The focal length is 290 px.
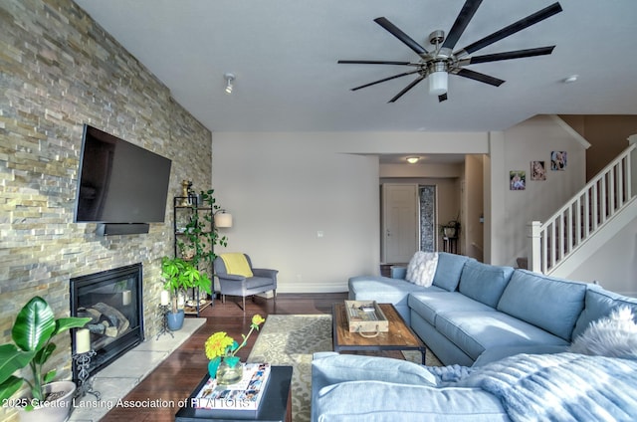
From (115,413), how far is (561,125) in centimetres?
719

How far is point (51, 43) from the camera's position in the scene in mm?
1940

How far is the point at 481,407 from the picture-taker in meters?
0.76

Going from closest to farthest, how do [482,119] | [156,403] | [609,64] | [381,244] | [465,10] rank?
[465,10], [156,403], [609,64], [482,119], [381,244]

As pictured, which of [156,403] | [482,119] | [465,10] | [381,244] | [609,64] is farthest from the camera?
[381,244]

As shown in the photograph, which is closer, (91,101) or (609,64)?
(91,101)

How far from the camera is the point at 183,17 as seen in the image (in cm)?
223

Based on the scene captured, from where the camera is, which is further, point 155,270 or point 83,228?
point 155,270

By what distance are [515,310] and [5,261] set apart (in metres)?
3.62

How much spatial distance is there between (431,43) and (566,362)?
2.42 m

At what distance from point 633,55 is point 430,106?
1944mm

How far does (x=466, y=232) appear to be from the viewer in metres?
6.57

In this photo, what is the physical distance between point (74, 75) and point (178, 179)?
1884mm

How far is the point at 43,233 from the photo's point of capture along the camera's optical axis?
189 centimetres

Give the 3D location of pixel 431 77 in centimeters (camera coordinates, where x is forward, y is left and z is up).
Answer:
(229, -90, 107)

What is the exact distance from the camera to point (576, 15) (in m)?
2.21

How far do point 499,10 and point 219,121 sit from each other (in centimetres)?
389

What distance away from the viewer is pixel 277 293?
5109 millimetres

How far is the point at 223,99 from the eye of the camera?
3.76 metres

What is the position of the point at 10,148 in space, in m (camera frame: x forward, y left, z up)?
(1.70, 1.82, 0.37)

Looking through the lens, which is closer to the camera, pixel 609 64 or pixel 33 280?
pixel 33 280

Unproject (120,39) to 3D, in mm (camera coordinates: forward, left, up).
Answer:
(2514, 1734, 1506)

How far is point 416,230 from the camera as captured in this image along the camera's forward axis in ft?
26.5
